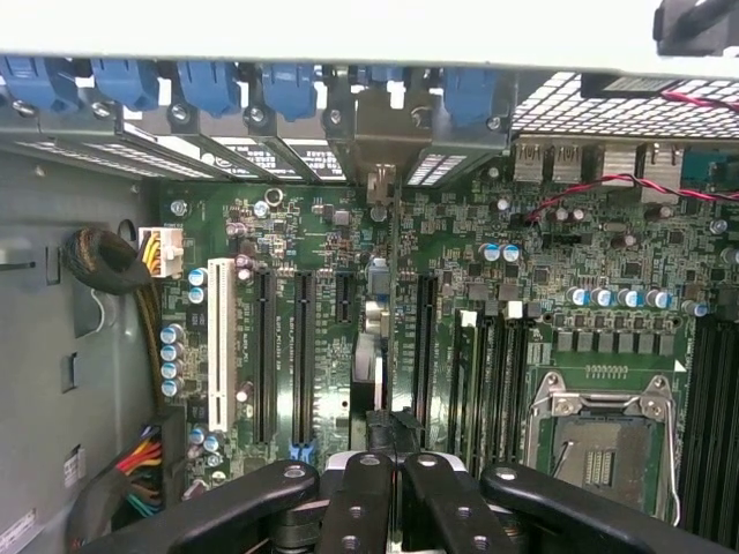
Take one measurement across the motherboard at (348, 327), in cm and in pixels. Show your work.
True size: about 27.4 cm
Endpoints: (163, 314), (691, 352)
Size in pixels = sqrt((691 - 163)^2 + (352 - 314)^2) = 529 px
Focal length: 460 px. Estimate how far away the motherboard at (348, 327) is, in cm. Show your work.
Depth = focal length * true size / size in pixels = 460 * 27.4 / 529 = 23.8 cm
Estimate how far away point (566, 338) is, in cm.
22.9
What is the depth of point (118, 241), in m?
0.19
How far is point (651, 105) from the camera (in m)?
0.14
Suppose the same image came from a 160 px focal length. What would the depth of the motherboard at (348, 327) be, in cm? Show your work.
Depth = focal length * true size / size in pixels = 160 * 27.4 / 529 = 8.3 cm
